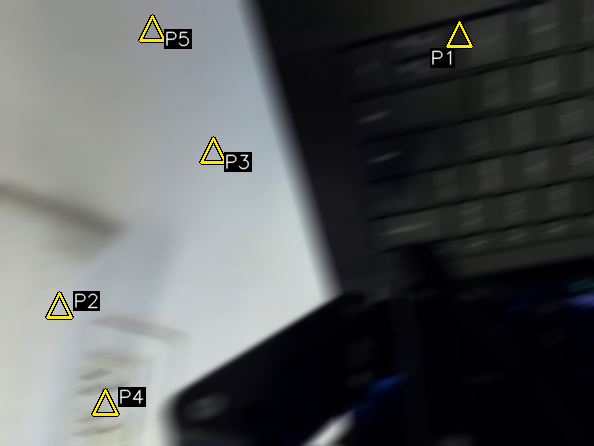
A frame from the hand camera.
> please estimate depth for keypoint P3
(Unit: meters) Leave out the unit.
0.199
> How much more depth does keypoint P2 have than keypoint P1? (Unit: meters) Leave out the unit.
0.052
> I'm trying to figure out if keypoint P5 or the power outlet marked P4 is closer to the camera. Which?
keypoint P5
